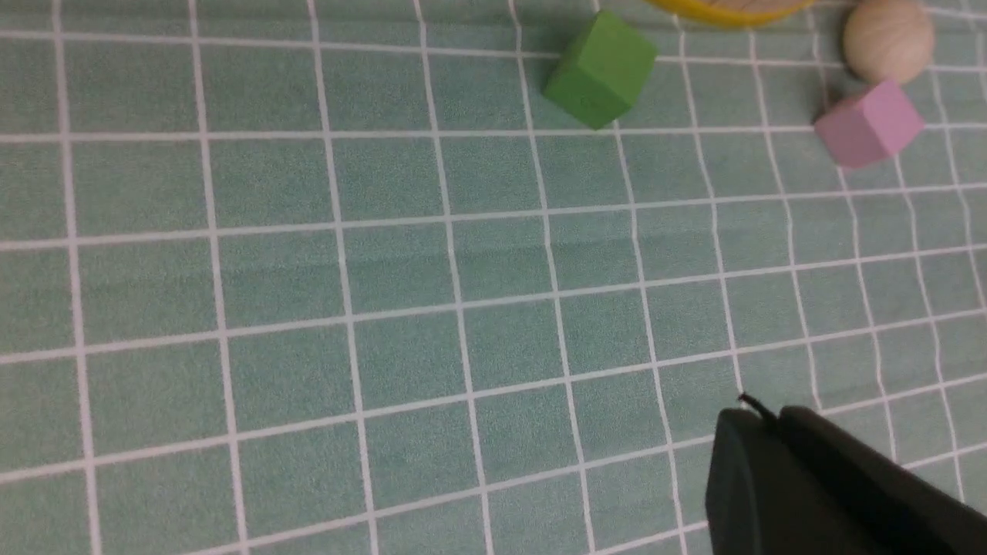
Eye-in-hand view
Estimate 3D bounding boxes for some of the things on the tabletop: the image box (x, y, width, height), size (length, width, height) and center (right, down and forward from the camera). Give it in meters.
- green cube: [544, 11, 113, 119]; [0.037, 0.037, 0.034]; [0.048, -0.097, 0.333] m

